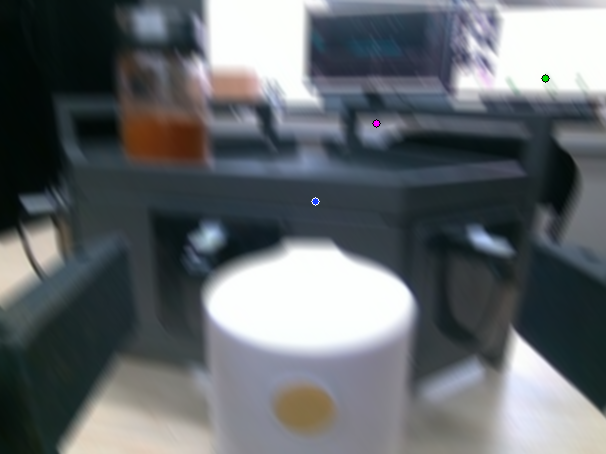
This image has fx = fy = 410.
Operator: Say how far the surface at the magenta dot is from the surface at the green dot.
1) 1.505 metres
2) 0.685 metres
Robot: 2
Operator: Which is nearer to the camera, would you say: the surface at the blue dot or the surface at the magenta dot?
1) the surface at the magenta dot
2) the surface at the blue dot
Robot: 2
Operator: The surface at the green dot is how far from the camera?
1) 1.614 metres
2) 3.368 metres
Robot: 1
